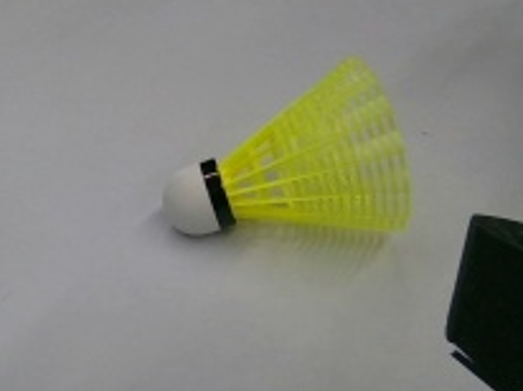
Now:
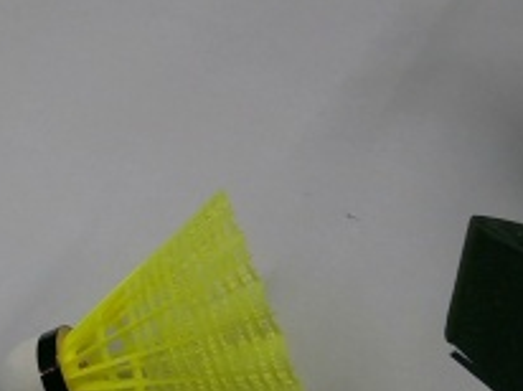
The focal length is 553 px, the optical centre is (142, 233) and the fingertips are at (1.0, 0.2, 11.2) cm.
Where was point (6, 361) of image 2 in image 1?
[174, 175]
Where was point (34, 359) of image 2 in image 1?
[199, 173]
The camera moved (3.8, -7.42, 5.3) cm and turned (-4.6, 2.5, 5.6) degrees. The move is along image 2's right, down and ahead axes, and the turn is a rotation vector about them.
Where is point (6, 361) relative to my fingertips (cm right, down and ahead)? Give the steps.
In image 1: (174, 175)
Lens distortion: small
Corrected for the turn = (174, 175) rotated by (4.6, -2.5, -5.6) degrees = (142, 128)
Disparity in y = 128 - 361 = -233 px
Pixels from centre = 128 - 233 = -105 px
Depth = (focal length · move down - pixels from centre · move ahead) / disparity = (553 · (-7.42) - (-105) · 5.3) / (-233) = (-4103.26 - (-556.5)) / (-233) = -3546.76 / (-233) = 15.2 cm
Right of the camera = (x - centre x) · depth / focal length = (6 - 142) · 15.2 / 553 = -3.7 cm
Down from the camera = (y - centre y) · depth / focal length = (361 - 233) · 15.2 / 553 = 3.5 cm
Offset = (right, down, depth) - fingertips = (-3.7, 3.5, 15.2) - (1.0, 0.2, 11.2) = (-4.7, 3.3, 4.0) cm
Between the fingers? no
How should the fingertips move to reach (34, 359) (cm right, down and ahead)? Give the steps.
In image 1: (199, 173)
Lens distortion: small
Corrected for the turn = (199, 173) rotated by (4.6, -2.5, -5.6) degrees = (167, 124)
Disparity in y = 124 - 359 = -235 px
Pixels from centre = 124 - 233 = -109 px
Depth = (focal length · move down - pixels from centre · move ahead) / disparity = (553 · (-7.42) - (-109) · 5.3) / (-235) = (-4103.26 - (-577.7)) / (-235) = -3525.56 / (-235) = 15.0 cm
Right of the camera = (x - centre x) · depth / focal length = (34 - 142) · 15.0 / 553 = -2.9 cm
Down from the camera = (y - centre y) · depth / focal length = (359 - 233) · 15.0 / 553 = 3.4 cm
Offset = (right, down, depth) - fingertips = (-2.9, 3.4, 15.0) - (1.0, 0.2, 11.2) = (-3.9, 3.2, 3.8) cm
Between the fingers? no
